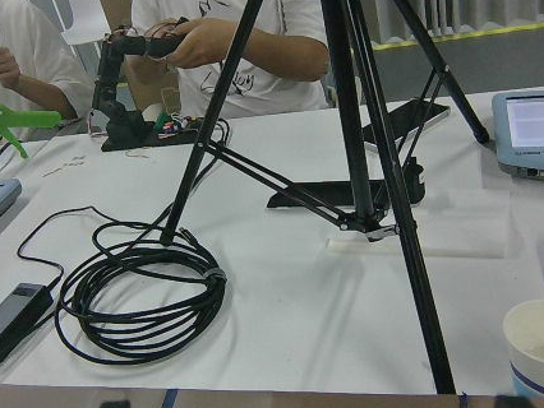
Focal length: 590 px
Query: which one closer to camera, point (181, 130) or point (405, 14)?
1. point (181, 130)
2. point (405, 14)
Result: 2.
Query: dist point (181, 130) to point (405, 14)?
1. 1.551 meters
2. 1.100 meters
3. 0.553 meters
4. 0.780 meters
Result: 3.
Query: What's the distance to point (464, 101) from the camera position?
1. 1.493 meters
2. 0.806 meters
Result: 2.
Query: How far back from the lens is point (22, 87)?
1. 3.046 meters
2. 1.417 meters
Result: 2.
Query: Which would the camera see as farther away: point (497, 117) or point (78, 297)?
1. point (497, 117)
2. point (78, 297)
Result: 1.
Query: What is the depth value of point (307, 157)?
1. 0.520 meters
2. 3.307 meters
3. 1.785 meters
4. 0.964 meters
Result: 4.
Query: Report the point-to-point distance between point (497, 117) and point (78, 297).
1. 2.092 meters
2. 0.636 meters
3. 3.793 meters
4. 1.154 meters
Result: 2.
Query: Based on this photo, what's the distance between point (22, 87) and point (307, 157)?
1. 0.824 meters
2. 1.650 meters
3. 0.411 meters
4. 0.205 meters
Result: 1.
